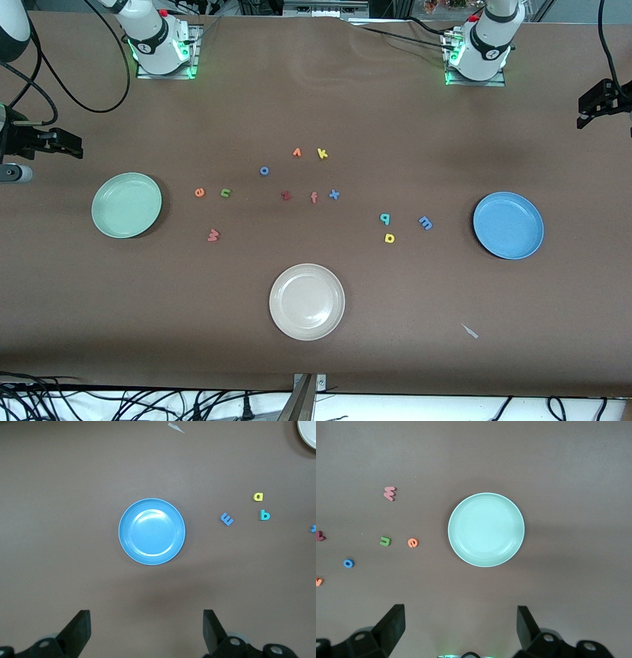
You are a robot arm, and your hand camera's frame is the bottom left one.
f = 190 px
For the blue plate at (152, 532), the width is 19.9 centimetres.
